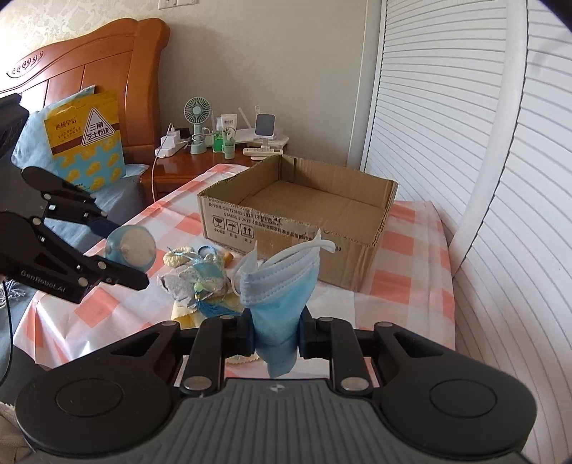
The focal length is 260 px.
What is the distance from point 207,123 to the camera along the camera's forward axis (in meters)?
0.96

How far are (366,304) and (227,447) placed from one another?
0.31 m

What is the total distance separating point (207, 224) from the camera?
39.3cm

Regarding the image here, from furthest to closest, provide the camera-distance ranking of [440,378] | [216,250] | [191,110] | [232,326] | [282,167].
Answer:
[191,110] > [282,167] > [216,250] > [232,326] > [440,378]

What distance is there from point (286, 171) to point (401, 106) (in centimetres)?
48.2

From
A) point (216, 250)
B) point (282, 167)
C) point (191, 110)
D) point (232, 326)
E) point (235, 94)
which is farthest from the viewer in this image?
point (235, 94)

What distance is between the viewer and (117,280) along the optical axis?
17.9 cm

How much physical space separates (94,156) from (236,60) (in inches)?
25.83

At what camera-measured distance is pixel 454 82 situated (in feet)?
1.34

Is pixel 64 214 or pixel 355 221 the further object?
pixel 355 221

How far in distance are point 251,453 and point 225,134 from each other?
0.89 m

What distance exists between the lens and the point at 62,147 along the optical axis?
57.0 cm

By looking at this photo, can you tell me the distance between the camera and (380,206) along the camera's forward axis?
499 millimetres

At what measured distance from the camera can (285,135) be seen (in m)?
1.02

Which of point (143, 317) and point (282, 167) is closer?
point (143, 317)

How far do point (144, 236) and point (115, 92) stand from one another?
742mm

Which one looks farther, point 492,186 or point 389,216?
point 389,216

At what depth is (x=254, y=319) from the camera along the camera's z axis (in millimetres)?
102

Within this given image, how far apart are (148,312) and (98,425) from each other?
292 mm

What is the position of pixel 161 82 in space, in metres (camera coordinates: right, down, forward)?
(-0.491, -0.692, 0.906)

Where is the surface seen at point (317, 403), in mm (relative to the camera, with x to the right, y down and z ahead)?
(9, 35, 51)

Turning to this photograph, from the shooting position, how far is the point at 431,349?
2.69 inches

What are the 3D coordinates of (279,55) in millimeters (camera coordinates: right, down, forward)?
(8, -757, 866)
